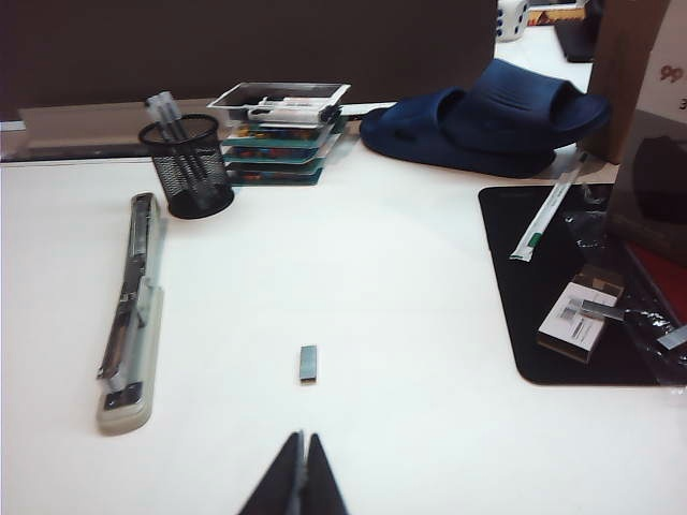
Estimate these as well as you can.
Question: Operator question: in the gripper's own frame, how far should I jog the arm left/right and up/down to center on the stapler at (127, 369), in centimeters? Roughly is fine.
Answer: Left 17 centimeters, down 19 centimeters.

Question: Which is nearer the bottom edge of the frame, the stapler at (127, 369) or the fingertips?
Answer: The fingertips.

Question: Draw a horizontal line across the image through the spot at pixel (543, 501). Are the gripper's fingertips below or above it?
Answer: Above.

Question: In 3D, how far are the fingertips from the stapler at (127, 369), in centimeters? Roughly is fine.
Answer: 33 centimeters.

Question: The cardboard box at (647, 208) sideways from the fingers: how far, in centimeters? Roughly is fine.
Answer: Right 27 centimeters.

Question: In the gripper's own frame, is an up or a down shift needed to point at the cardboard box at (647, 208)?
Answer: Down.

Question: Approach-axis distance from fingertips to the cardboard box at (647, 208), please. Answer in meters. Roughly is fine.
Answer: 0.34 meters.

